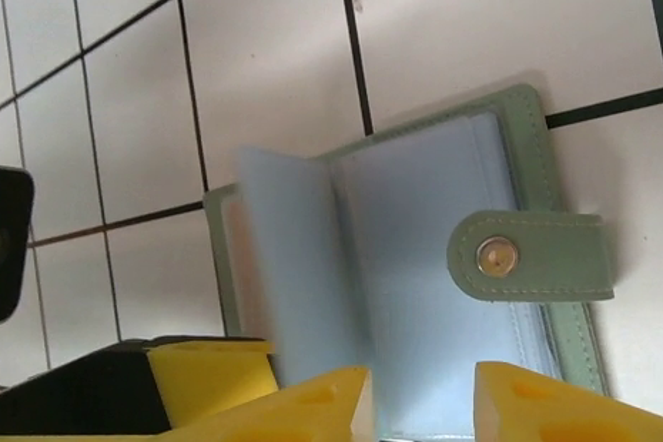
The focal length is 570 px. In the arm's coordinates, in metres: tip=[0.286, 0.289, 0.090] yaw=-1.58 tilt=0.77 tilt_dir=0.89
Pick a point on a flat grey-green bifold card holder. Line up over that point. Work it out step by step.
Flat grey-green bifold card holder: at (555, 265)
Going straight down, the gripper lands at: (584, 308)
Offset right in the image: about -0.003 m
Offset up in the image: about 0.013 m
Image right, in the arm's axes = (cos(yaw), sin(yaw)) = (cos(-1.58), sin(-1.58)) = (-0.009, -1.000)
Image up, in the arm's axes = (-sin(yaw), cos(yaw)) = (1.000, -0.009)
Move = offset right * image right + offset up * image up = -0.003 * (-0.009, -1.000) + 0.013 * (1.000, -0.009) = (0.013, 0.003) m
New position = tip + move = (0.286, 0.289) + (0.013, 0.003) = (0.299, 0.292) m
Distance to move = sqrt(0.013^2 + 0.003^2) = 0.013 m
Lined up to begin with (within 0.02 m)? 0.013 < 0.02, so yes
